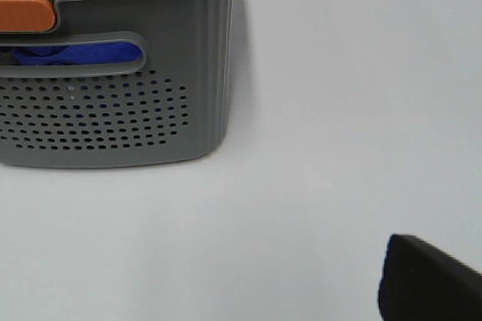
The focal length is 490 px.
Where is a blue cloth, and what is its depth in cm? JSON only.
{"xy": [119, 52], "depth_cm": 34.6}
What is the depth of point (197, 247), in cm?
39.5
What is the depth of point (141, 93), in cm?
37.0
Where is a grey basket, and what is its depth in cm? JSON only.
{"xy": [158, 108], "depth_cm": 38.6}
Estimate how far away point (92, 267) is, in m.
0.39
